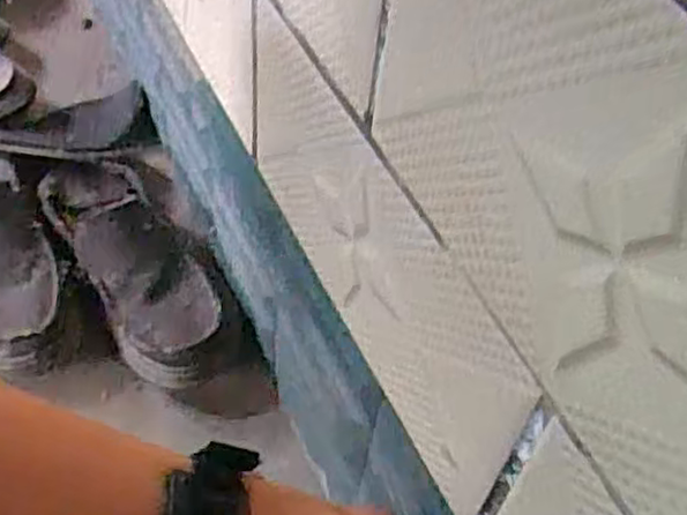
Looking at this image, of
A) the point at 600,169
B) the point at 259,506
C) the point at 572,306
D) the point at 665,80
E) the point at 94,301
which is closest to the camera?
the point at 665,80

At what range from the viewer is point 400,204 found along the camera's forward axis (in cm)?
32.9

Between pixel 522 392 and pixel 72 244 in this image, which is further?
pixel 72 244

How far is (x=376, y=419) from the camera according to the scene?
0.436m

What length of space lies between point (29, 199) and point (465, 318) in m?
0.515

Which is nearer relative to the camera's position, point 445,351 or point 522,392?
point 522,392

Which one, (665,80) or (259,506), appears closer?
(665,80)

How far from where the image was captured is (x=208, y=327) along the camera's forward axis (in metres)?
0.617

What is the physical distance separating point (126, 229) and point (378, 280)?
0.362 m

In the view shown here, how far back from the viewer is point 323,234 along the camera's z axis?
42.7cm

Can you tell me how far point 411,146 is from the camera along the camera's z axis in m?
0.303

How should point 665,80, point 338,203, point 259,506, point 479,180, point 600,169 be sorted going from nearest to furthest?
point 665,80, point 600,169, point 479,180, point 259,506, point 338,203

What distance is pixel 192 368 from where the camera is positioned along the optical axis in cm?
62.4

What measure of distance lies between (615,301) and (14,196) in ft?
1.985

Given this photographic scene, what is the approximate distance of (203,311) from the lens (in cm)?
62.9

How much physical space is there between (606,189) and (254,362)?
0.475 m

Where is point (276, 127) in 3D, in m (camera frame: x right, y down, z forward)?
(-0.039, -0.076, 0.465)

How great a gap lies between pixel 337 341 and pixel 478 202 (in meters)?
0.204

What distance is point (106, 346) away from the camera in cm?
65.4

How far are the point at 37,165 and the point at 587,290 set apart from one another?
63.0cm

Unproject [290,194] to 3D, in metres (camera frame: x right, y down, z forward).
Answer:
(-0.031, -0.037, 0.461)

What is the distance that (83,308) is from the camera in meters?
0.652

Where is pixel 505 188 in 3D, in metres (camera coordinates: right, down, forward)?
(0.050, -0.021, 0.249)
